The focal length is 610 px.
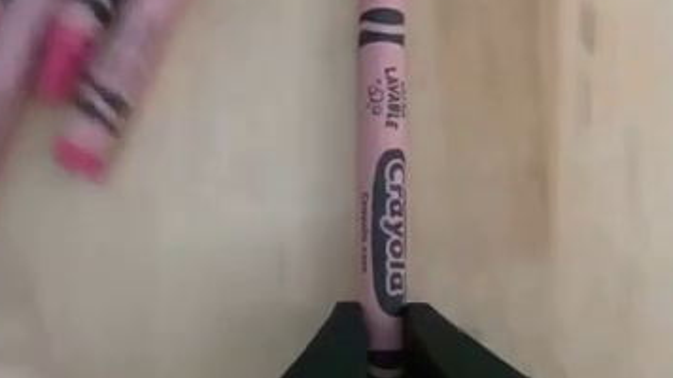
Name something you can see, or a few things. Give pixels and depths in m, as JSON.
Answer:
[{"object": "single pinkish-red crayon", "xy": [382, 163], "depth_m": 0.110}]

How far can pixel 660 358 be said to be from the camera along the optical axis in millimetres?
111

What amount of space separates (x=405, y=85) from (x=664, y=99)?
50mm

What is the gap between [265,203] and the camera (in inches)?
4.38

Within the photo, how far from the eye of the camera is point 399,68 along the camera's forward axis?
0.113 metres

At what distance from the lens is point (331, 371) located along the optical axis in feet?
0.254

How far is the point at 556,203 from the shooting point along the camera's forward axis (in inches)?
4.50

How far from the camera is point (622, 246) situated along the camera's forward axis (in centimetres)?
11.4

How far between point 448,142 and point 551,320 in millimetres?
38

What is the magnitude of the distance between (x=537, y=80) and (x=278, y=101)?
49mm

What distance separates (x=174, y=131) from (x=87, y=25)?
2.3 cm

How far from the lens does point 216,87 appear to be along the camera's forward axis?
114mm

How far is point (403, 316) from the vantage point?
0.103 meters

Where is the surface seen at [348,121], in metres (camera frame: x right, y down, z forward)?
(0.002, -0.012, 0.114)

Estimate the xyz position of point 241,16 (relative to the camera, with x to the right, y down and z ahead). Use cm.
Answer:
(-1.8, -3.2, 11.6)
